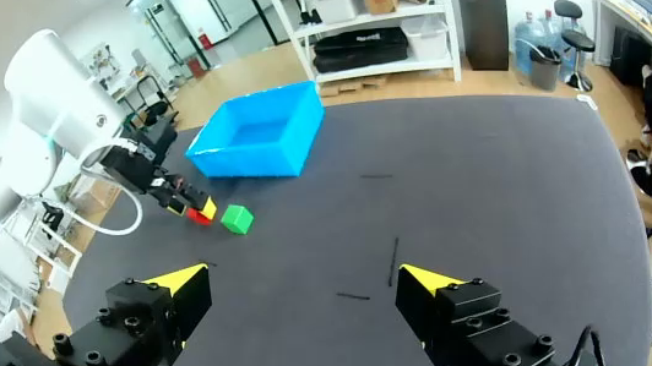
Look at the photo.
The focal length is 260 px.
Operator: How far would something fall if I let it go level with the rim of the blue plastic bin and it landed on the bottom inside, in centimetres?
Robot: 7
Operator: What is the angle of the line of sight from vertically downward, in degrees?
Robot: 44
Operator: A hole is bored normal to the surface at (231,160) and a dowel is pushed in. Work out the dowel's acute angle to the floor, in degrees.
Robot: 3
